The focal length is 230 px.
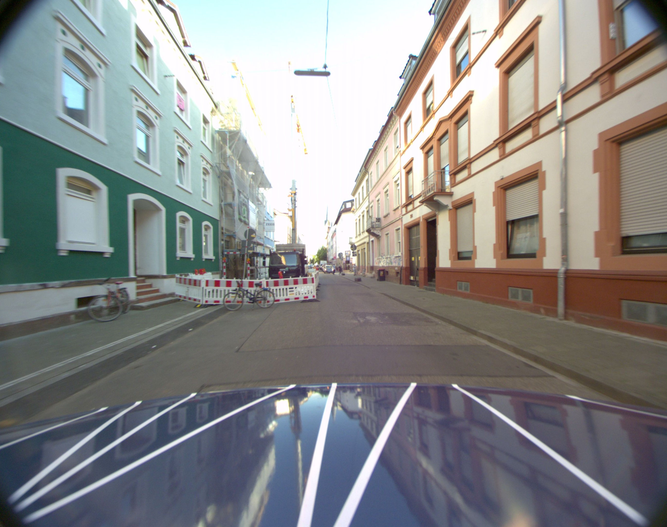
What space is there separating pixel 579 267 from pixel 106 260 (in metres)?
12.2

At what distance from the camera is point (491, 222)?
7.80 m

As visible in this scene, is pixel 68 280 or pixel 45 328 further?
pixel 68 280

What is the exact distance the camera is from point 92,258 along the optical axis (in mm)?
6425

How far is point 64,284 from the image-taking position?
569 cm

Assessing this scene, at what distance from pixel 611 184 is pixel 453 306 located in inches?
197

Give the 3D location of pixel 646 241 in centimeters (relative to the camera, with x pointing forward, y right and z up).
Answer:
(426, 566, 45)

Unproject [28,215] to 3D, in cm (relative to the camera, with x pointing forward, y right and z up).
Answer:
(499, -653, 107)

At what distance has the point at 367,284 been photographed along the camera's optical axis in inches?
705

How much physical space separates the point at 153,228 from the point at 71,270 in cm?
377

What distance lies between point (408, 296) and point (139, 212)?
11.9 m

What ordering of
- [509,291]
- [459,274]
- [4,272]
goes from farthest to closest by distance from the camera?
[459,274] > [509,291] > [4,272]

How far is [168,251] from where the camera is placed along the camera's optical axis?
9694mm

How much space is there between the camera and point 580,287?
512cm

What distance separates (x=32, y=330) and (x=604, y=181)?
1221 centimetres

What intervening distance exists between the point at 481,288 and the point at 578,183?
13.2 ft

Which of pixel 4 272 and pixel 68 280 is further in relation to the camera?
pixel 68 280

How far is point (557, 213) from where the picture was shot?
5633 millimetres

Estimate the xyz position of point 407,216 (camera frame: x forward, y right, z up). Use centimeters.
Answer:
(1500, 465, 319)

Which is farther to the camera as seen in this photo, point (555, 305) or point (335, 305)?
point (335, 305)

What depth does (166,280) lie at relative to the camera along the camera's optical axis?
9470mm

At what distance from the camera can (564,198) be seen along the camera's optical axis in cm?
536

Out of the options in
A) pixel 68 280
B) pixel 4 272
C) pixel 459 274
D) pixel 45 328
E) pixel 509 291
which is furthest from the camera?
pixel 459 274
